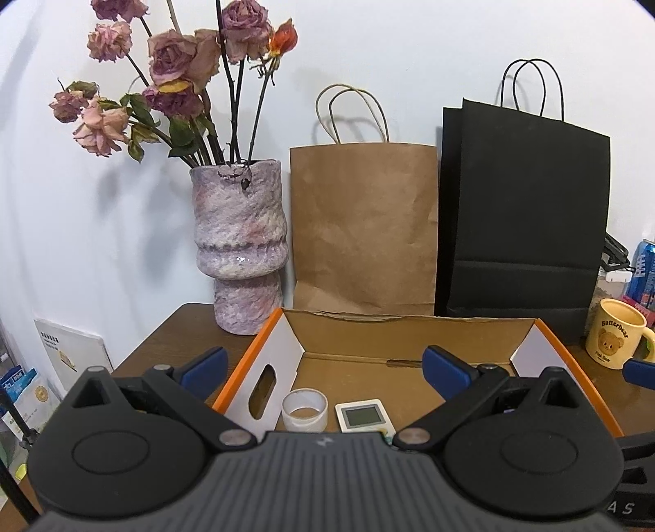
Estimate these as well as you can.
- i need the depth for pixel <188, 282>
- about 21.4 in
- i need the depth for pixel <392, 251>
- about 15.6 in
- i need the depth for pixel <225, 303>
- about 16.4 in
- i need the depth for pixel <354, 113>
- about 16.0 in
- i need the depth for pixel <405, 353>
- about 14.1 in
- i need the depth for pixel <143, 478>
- about 1.6 in
